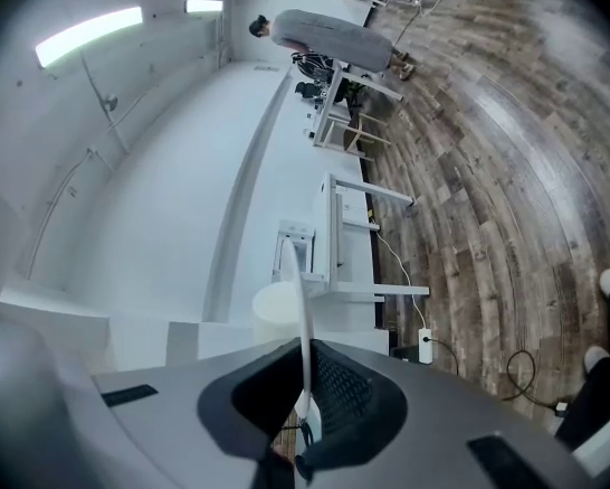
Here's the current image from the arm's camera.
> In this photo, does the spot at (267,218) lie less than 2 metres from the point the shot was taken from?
Yes
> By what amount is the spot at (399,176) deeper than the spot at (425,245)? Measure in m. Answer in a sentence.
Along the viewing axis, the spot at (399,176) lies beyond the spot at (425,245) by 0.36 metres.
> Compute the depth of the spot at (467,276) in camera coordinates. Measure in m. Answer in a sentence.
The distance from the camera to the spot at (467,276) is 0.71 metres.
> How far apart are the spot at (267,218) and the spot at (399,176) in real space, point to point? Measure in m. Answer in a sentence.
From the spot at (267,218) to the spot at (399,176) it is 1.32 metres.
